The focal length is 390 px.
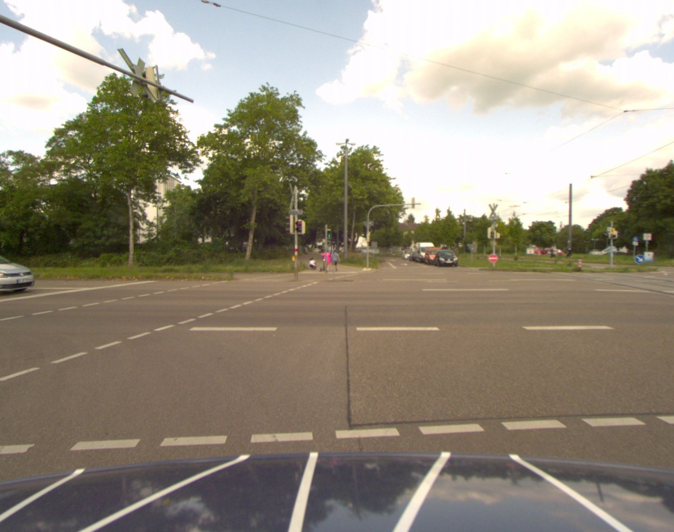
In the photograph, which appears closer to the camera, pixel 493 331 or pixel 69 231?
pixel 493 331

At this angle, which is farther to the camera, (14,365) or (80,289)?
(80,289)

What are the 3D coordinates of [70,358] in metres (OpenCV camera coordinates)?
(-4.16, 1.44, 5.87)

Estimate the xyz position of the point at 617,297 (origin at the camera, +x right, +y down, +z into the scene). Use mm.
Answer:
(8699, 976, 12751)

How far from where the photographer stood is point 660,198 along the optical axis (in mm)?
48288

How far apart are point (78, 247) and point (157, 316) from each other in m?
27.2

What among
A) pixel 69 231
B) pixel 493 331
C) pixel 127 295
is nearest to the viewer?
pixel 493 331

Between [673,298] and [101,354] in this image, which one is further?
[673,298]

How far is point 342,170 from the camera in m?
45.7

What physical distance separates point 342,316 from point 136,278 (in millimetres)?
12797

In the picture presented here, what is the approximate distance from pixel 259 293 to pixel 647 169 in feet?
190

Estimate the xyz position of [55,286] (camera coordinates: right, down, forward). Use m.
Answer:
(-12.00, 0.88, 15.87)

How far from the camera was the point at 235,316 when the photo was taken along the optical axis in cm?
935

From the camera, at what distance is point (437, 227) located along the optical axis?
2205 inches

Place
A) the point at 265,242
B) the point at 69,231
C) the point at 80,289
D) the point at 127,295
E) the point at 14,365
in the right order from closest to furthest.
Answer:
1. the point at 14,365
2. the point at 127,295
3. the point at 80,289
4. the point at 69,231
5. the point at 265,242

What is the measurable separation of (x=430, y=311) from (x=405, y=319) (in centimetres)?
121

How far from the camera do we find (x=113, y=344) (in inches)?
266

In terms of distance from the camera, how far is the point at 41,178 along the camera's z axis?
28.1m

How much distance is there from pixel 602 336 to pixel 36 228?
1445 inches

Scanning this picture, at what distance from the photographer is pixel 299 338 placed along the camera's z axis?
713 centimetres

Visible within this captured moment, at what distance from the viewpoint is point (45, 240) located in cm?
3239

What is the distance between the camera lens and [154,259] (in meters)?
31.9

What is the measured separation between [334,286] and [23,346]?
11074 mm
